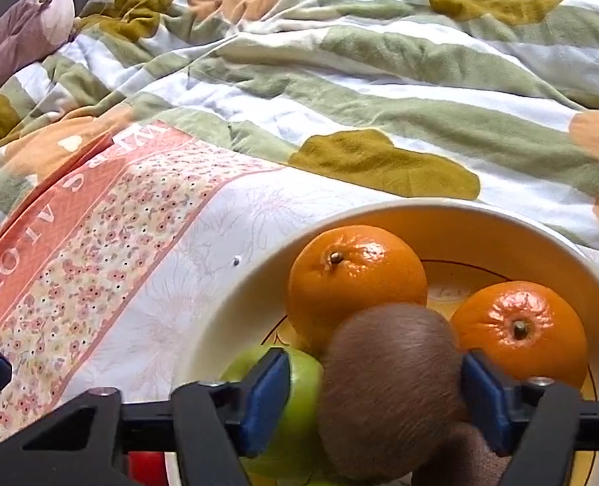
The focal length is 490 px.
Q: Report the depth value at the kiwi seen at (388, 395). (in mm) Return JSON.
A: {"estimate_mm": 138}
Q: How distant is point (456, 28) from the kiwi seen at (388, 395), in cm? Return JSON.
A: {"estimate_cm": 74.6}
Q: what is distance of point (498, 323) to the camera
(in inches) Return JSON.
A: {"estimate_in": 6.7}
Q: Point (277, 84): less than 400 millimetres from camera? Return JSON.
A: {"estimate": false}
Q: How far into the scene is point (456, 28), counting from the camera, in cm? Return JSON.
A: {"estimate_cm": 73.2}
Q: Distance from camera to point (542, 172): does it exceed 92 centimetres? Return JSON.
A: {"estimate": false}
